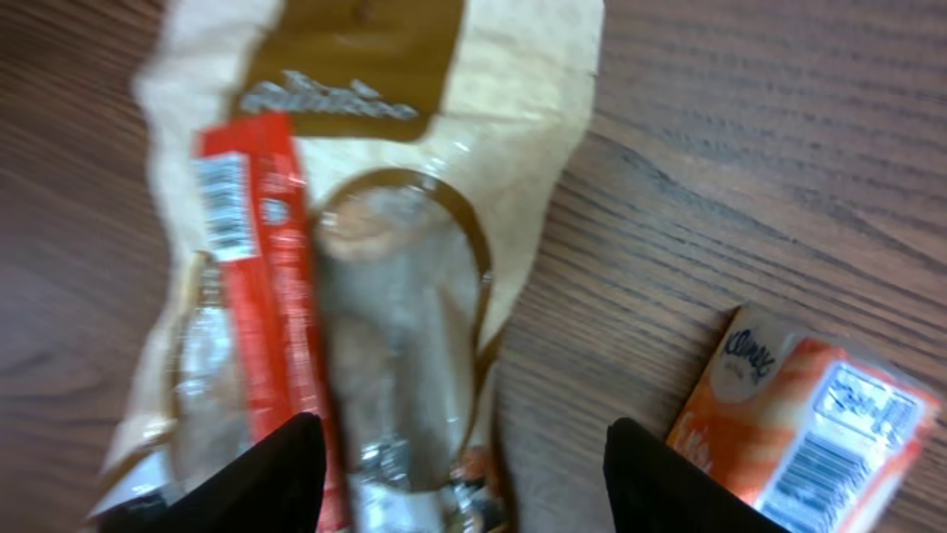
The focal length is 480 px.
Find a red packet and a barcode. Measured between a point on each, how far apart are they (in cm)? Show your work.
Red packet: at (252, 178), depth ≈ 14.3 cm
Barcode: at (222, 169), depth ≈ 14.4 cm
Difference in the image plane ≈ 1.0 cm
Depth difference = 14.4 − 14.3 = 0.1 cm
Distance = √(difference in the image plane² + depth difference²) = √(1.0² + 0.1²) = 1.0 cm
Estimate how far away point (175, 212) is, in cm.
17.2
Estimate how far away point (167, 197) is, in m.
0.172
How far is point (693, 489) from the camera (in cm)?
6.4
